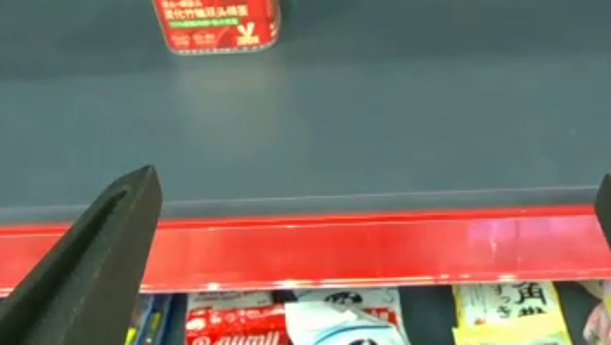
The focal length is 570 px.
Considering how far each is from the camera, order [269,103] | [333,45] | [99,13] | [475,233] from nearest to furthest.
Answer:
[475,233], [269,103], [333,45], [99,13]

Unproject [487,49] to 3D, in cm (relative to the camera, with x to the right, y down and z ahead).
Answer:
(12.6, -8.4, 39.3)

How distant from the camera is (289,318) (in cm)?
63.2

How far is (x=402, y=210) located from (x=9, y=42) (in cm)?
36.2

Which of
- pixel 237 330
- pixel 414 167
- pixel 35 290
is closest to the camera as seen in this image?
pixel 35 290

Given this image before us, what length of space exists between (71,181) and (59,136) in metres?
0.050

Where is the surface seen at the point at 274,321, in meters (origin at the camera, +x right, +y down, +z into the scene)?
(-0.036, 0.179, 0.678)

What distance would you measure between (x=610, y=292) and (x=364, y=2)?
405 millimetres

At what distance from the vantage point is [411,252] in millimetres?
284

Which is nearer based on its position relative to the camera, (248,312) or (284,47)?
(284,47)

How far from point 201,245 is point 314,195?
63 mm

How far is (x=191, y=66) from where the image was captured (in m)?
0.415

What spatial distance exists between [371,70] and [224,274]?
175 mm

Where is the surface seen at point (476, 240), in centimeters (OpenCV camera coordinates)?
(8.7, 3.4, 28.0)

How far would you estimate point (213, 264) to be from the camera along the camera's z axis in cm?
29.6

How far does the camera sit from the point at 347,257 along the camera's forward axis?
0.288 meters

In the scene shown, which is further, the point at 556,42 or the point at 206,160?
the point at 556,42

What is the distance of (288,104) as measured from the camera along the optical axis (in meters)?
0.365

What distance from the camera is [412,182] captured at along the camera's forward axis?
0.295 metres

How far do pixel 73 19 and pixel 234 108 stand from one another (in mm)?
210

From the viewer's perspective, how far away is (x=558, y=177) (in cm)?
28.9

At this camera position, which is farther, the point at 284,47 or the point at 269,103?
the point at 284,47

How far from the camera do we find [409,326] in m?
0.689
